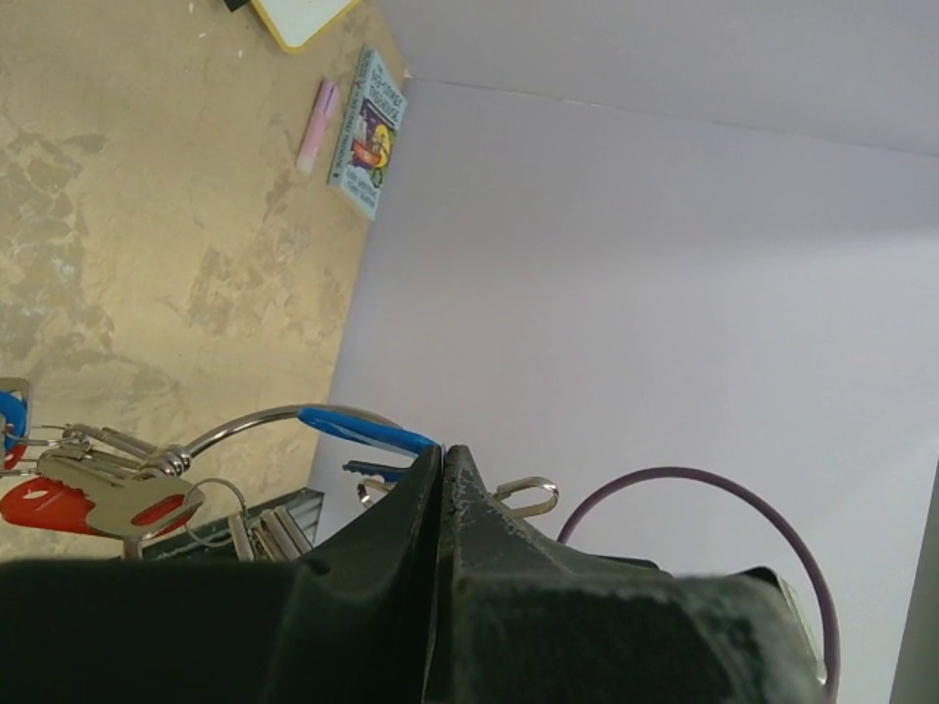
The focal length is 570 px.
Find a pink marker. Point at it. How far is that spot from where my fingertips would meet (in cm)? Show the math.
Where the fingertips would meet: pixel (445, 453), depth ~ 14.8 cm
Pink marker: pixel (327, 99), depth ~ 67.7 cm
Forward = object depth - fingertip depth = 67.7 - 14.8 = 52.9 cm
Right of the fingertips ~ -17.0 cm
Down from the fingertips ~ -33.3 cm
Straight-line distance = sqrt(forward**2 + right**2 + down**2) = sqrt(52.9**2 + (-17.0)**2 + (-33.3)**2) = 64.8 cm
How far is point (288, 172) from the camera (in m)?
0.651
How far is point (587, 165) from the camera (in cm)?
94.6
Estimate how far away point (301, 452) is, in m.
0.863
